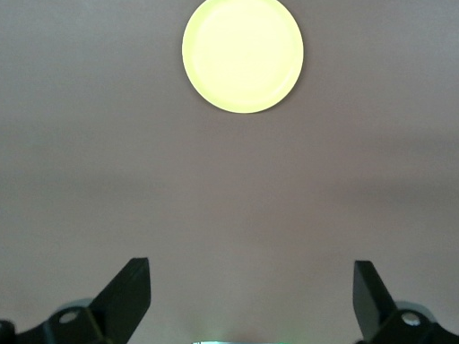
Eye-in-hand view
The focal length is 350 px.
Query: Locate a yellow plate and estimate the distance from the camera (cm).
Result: (x=243, y=50), 54.5 cm
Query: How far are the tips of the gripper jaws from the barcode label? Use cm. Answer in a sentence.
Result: I'd need a view that shows the barcode label, and this one doesn't.
